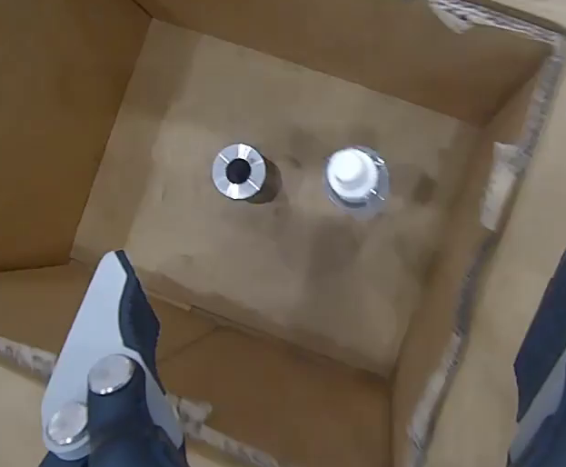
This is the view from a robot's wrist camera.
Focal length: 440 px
Along the viewing axis, pixel (189, 340) lies beyond pixel (503, 193) by 0.141 m.
By my estimate, pixel (85, 283) is 0.365 m from the camera.
Of pixel (203, 374) and pixel (72, 265), the one farther from the camera is pixel (72, 265).
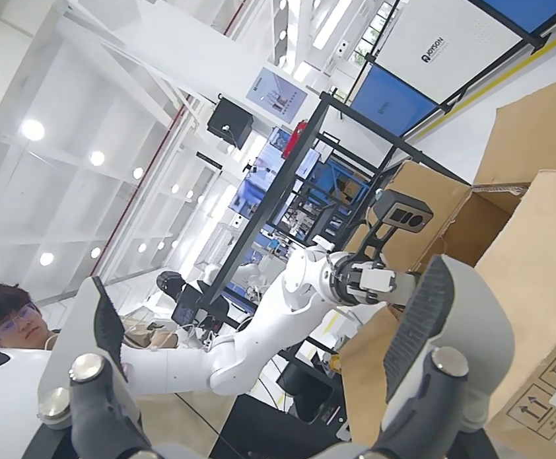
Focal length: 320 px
Along the viewing axis, pixel (279, 109) lies beyond pixel (271, 345) by 3.504 m.
By my estimate, pixel (210, 67) is 4.137 m from the camera.
Of pixel (395, 181) and pixel (465, 341), the one farther from the camera is pixel (395, 181).
